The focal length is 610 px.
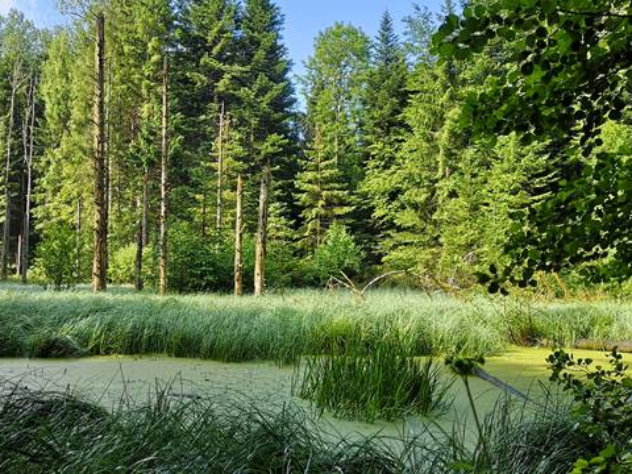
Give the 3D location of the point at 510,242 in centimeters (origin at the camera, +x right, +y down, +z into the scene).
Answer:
(42, 1, 135)

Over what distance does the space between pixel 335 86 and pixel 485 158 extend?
951 cm

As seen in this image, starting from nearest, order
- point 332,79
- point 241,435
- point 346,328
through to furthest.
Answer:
1. point 241,435
2. point 346,328
3. point 332,79

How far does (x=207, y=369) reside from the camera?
5216 mm

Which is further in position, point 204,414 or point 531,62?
point 204,414

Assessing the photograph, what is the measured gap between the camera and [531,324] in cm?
783

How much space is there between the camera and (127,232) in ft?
71.4

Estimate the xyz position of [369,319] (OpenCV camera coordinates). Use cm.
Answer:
(57, 88, 654)

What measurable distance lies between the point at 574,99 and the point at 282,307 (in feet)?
21.4

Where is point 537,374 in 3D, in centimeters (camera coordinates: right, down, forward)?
(192, 119, 536)

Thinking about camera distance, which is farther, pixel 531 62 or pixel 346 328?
pixel 346 328

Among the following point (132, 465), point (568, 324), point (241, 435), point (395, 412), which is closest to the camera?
point (132, 465)

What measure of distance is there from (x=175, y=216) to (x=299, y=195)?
4565mm

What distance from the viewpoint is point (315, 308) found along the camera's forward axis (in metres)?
7.32

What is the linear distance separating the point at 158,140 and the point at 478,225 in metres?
10.6

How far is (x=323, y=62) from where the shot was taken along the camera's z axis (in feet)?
89.0

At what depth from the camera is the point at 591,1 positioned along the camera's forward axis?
1.03 m

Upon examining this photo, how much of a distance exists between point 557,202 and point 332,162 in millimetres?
21291

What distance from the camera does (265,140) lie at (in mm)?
24307

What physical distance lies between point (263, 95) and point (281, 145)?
2.21m

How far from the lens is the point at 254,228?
23.1 meters

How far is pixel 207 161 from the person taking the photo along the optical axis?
23083 millimetres

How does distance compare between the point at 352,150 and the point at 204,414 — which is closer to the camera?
the point at 204,414
